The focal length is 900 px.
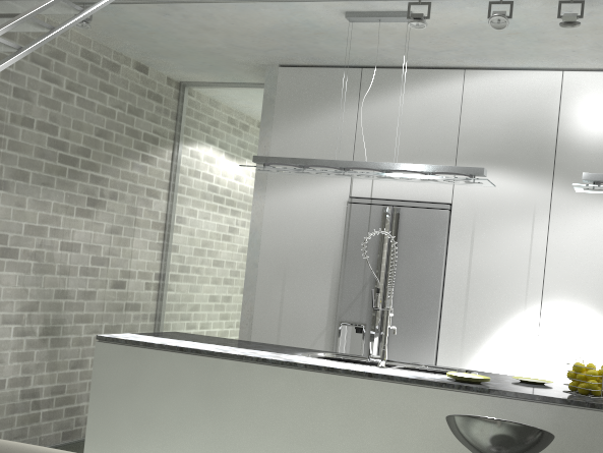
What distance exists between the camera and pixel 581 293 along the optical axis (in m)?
5.95

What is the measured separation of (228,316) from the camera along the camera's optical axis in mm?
7567

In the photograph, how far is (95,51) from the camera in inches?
265

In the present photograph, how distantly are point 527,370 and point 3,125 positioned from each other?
380 centimetres

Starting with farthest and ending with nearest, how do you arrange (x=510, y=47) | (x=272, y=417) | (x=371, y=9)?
(x=510, y=47), (x=371, y=9), (x=272, y=417)

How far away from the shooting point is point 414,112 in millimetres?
6469

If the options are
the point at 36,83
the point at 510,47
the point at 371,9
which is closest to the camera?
the point at 371,9

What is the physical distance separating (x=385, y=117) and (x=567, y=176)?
136 centimetres

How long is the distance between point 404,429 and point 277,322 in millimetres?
2442

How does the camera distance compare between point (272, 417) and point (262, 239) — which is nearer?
point (272, 417)

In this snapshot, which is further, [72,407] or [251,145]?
[251,145]

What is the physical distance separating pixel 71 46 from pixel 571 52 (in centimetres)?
343

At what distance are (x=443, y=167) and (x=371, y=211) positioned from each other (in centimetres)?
145

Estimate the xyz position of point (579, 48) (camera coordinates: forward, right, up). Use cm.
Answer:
(561, 173, 111)

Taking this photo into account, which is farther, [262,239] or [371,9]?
[262,239]

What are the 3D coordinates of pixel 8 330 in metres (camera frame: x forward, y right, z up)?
(6.03, -1.95, -0.69)

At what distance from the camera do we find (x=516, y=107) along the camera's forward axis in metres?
6.21

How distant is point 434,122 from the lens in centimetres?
641

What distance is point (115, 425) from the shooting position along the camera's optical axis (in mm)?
4947

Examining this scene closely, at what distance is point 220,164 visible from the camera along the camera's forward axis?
7.72 meters

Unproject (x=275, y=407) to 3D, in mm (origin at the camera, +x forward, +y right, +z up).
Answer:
(4624, -136, -933)

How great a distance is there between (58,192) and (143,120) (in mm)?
1245

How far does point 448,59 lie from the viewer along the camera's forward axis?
6.21 meters
